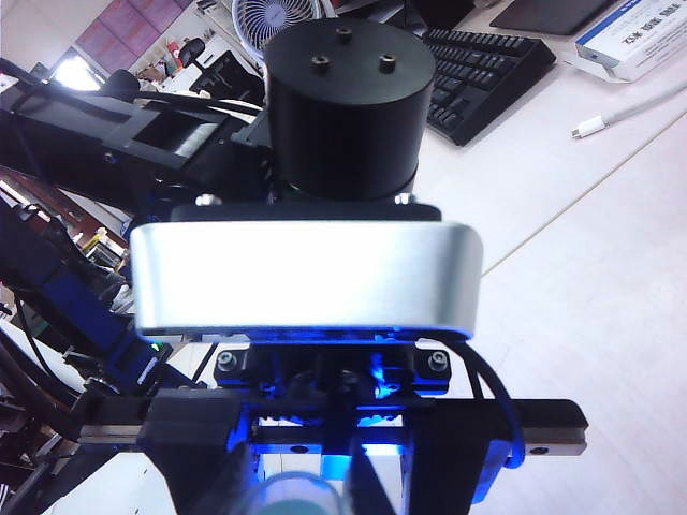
How far away does the spot at pixel 664,141 sit from the point where this was shot, in meters? Format: JSON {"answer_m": 0.360}
How far away does the keyboard at 482,64 sit from the point where this was shot, in meters? Format: JSON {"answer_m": 0.589}
How far away does the spot at pixel 670,411 sit from the point where this was shot, in meters? Format: JSON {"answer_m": 0.234}
How far away does the spot at pixel 651,352 sit from the point where this was shot, in meters? Format: JSON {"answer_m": 0.260}
How far away does the spot at pixel 236,185 sit from the point where this was shot, in meters? Format: JSON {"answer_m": 0.180}
